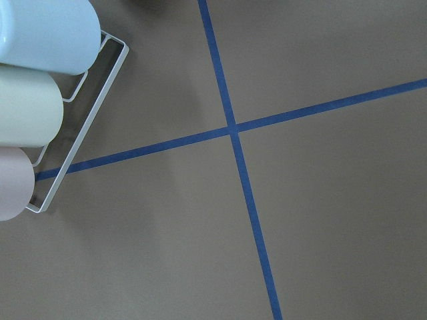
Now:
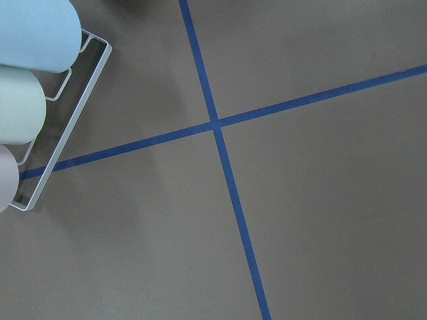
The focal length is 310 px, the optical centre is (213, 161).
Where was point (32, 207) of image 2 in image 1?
[45, 209]
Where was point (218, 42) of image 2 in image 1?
[237, 44]
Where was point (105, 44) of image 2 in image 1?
[122, 45]
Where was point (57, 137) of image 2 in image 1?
[72, 138]
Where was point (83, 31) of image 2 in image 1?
[101, 31]
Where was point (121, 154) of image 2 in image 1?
[136, 157]
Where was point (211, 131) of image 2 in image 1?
[228, 136]
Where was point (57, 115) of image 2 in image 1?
[72, 116]
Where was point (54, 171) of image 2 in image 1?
[68, 172]
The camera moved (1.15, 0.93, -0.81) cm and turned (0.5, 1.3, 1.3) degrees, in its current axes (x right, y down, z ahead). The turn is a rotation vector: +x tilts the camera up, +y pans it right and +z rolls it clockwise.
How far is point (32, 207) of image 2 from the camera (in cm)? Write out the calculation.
Match in image 1: (45, 209)
Lens distortion: small
Without the rotation = (45, 209) rotated by (-0.5, -1.3, -1.3) degrees = (37, 216)
Disparity in y = 216 − 207 = 9 px, too small to triangulate
Depth by eye ≈ 38.1 cm
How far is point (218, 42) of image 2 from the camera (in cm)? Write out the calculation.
Match in image 1: (237, 44)
Lens distortion: small
Without the rotation = (237, 44) rotated by (-0.5, -1.3, -1.3) degrees = (227, 47)
Disparity in x = 227 − 218 = 9 px, too small to triangulate
Depth by eye ≈ 37.9 cm
